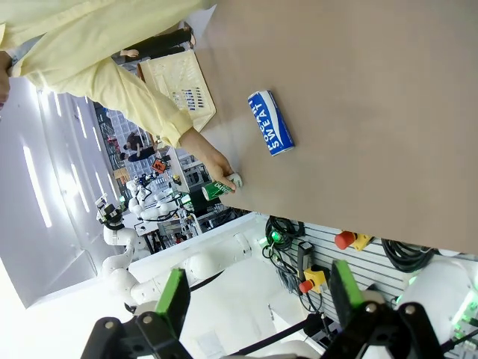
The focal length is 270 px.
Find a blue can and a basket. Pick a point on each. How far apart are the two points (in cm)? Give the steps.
Blue can: at (266, 111), depth ~ 51.2 cm
Basket: at (175, 75), depth ~ 79.1 cm
Difference in the image plane ~ 33.1 cm
Depth difference = 79.1 - 51.2 = 27.9 cm
Straight-line distance = sqrt(difference in the image plane**2 + depth difference**2) = sqrt(33.1**2 + 27.9**2) = 43.3 cm
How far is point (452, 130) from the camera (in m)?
0.23
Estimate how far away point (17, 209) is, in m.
1.77
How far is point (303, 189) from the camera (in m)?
0.56
